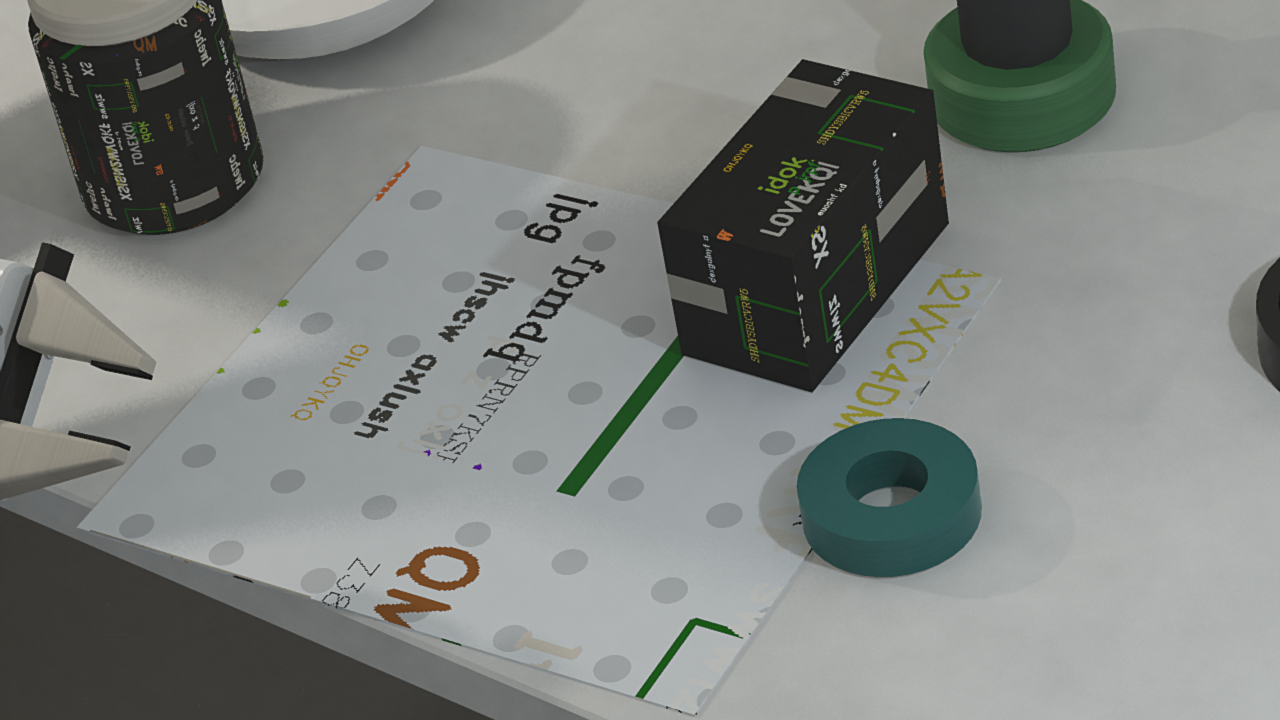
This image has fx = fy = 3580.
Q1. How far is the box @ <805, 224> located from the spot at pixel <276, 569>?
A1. 0.25 m

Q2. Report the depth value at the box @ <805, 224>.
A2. 1.42 m

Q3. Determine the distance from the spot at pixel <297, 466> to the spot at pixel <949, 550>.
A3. 0.28 m

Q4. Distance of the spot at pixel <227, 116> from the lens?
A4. 1.58 m

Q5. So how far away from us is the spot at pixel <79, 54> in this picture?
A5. 1.54 m

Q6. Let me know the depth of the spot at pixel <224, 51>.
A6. 1.57 m

